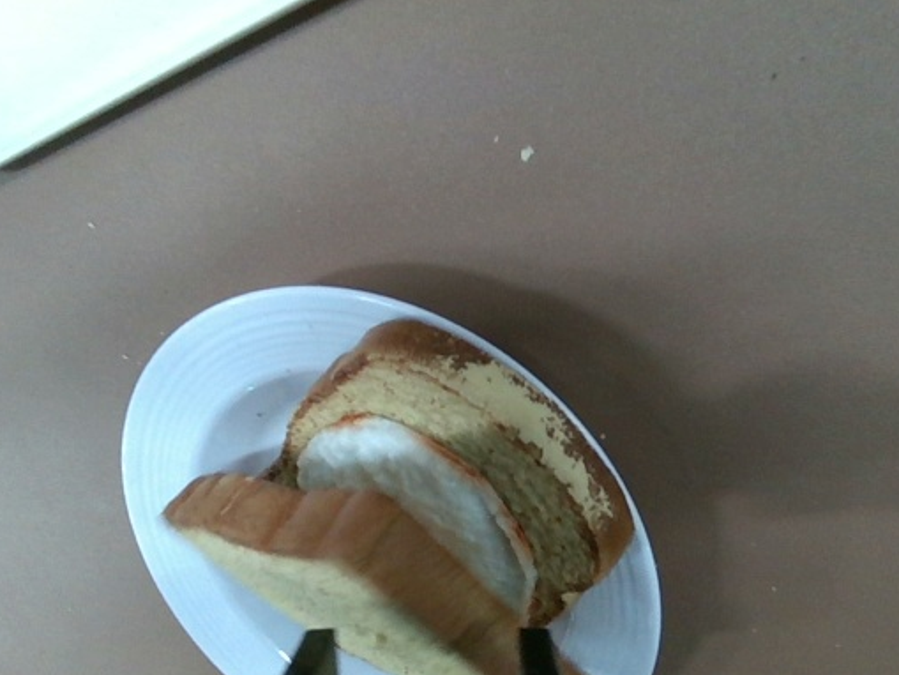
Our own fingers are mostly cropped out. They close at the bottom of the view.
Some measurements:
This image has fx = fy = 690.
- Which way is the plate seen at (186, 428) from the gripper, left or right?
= left
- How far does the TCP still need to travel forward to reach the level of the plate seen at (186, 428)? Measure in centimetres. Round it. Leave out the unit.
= 10
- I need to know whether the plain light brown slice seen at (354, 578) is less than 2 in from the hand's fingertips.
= yes
